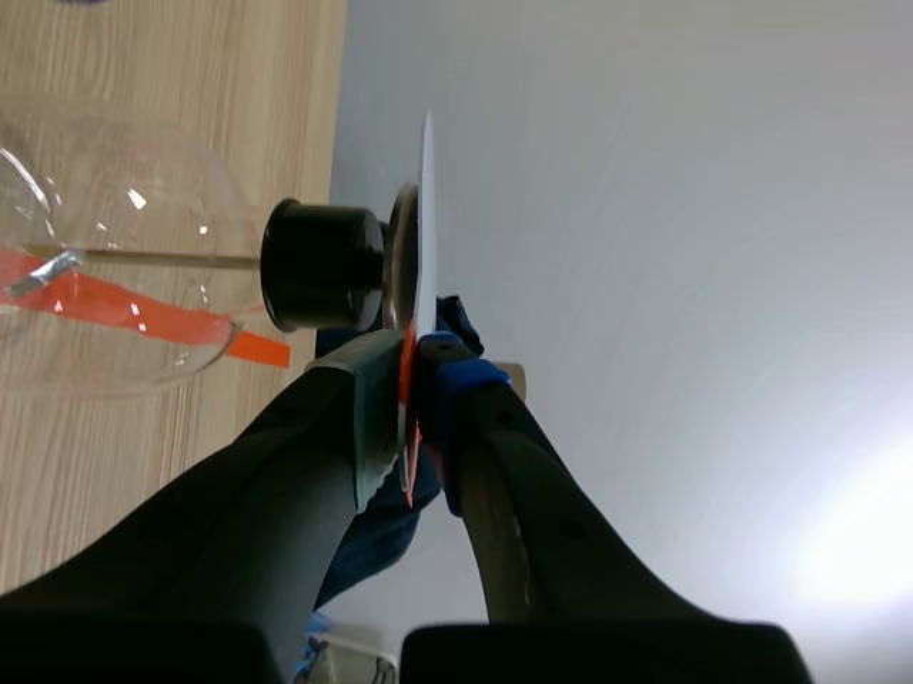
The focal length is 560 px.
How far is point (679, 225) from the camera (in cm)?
105.5
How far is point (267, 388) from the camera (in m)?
0.428
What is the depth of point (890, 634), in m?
1.679
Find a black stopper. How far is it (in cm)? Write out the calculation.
Position in the image: (321, 255)
Endpoints: (321, 205), (321, 327)
Span in pixels = 327 - 205 = 122 px
True span: about 3.4 cm
Distance = focal length * true span / span in pixels = 560 * 3.4 / 122 = 15.6 cm
